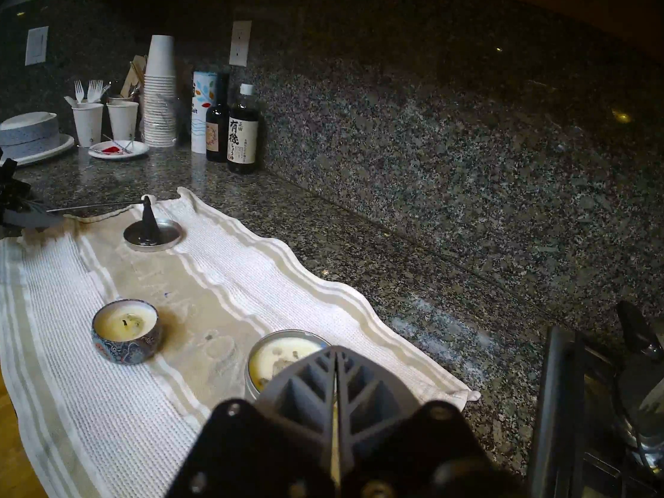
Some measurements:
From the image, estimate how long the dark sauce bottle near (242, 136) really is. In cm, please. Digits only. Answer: 20
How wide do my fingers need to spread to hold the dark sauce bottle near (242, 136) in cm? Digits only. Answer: 7
